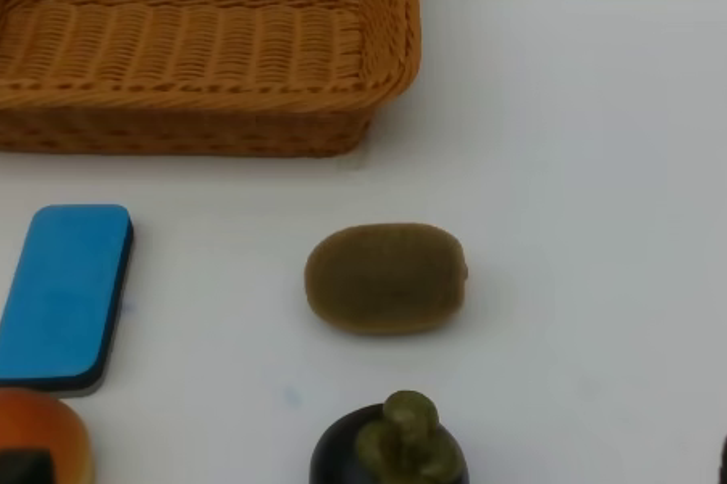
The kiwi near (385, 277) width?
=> 5.3 cm.
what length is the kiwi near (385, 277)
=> 7.6 cm.
